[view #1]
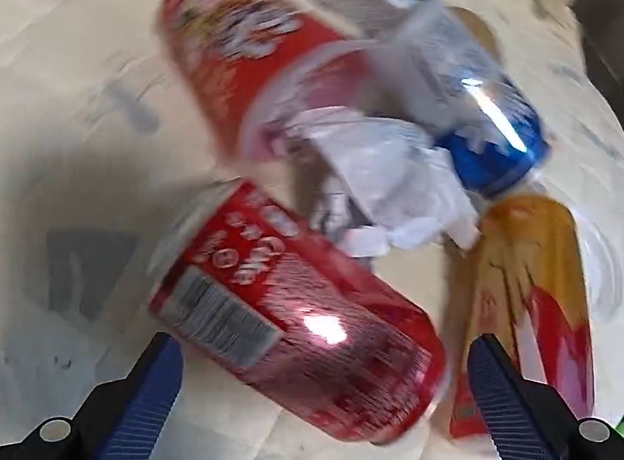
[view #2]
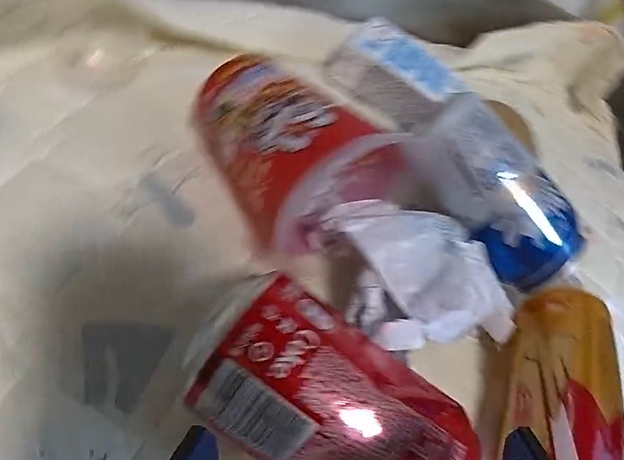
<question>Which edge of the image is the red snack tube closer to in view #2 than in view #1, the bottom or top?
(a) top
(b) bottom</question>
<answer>b</answer>
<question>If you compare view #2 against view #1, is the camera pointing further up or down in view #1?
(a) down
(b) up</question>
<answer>a</answer>
